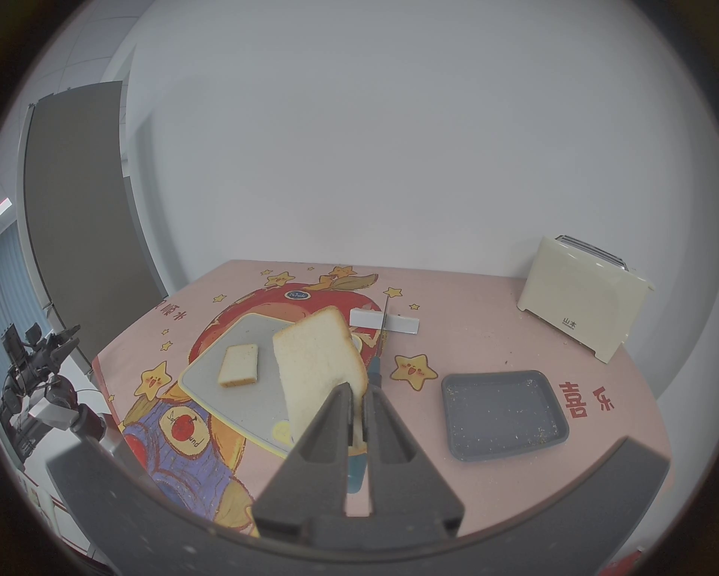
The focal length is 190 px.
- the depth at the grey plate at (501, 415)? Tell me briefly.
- I'd estimate 172mm.
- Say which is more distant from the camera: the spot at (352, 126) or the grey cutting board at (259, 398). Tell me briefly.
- I think the spot at (352, 126).
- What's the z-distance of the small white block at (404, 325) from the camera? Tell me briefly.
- I'd estimate 311mm.
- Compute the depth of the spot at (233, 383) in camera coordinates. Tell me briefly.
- The depth is 226mm.
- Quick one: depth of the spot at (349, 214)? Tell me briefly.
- It's about 496mm away.
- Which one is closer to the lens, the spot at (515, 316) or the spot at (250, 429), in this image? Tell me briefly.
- The spot at (250, 429) is nearer.
